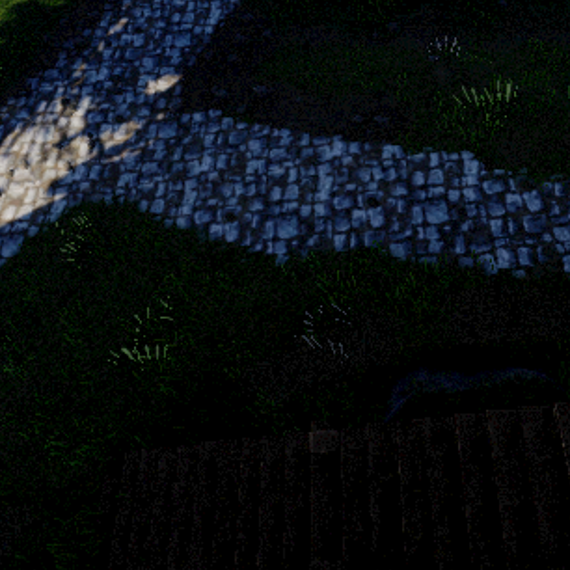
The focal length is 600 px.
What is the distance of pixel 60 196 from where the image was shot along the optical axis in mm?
12764

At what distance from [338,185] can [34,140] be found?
6.99 m

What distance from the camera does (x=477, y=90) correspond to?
38.3 ft

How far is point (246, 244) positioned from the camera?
11447mm

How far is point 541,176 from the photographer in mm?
10101

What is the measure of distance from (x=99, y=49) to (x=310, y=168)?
661cm

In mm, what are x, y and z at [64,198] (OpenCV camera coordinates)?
(-4576, -1939, 12740)

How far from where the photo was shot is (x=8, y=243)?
40.9ft

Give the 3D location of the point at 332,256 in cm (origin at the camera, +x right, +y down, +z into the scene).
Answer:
(90, -62, 1088)

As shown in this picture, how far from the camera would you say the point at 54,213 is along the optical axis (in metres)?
12.6

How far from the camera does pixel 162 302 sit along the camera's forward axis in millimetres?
10432

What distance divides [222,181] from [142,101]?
3.23 m

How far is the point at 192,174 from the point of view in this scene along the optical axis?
1242 cm

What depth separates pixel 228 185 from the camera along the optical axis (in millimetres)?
12085

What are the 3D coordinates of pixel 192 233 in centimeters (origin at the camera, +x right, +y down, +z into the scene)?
(-177, -111, 1184)
